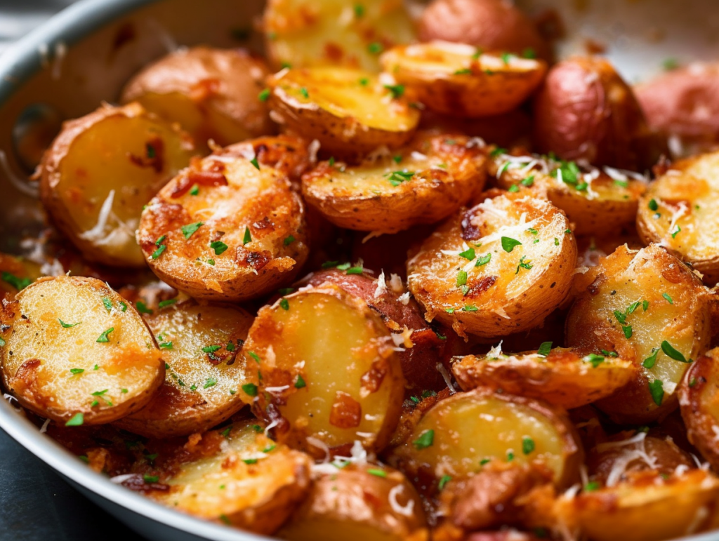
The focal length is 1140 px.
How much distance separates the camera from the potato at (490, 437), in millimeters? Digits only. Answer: 302
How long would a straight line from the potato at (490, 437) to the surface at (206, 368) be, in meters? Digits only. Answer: 0.088
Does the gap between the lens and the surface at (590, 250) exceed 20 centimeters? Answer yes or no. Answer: Yes
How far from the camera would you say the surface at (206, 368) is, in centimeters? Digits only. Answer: 33.6
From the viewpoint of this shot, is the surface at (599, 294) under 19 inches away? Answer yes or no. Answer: Yes
